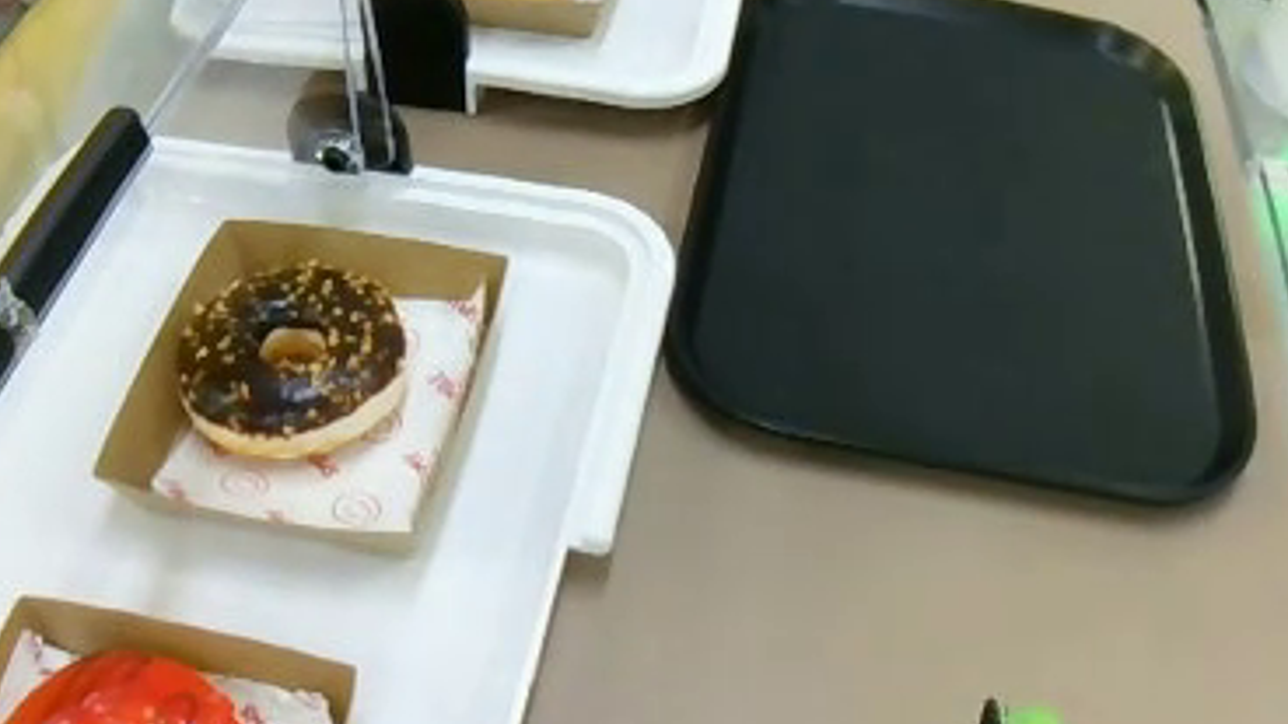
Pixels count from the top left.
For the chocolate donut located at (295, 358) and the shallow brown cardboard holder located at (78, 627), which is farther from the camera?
the chocolate donut
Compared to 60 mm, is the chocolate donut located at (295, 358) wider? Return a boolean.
true
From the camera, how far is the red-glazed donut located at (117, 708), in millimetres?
395 mm
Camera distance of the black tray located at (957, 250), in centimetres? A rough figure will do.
58 cm
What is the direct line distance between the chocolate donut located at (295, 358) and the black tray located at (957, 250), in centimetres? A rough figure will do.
31 cm
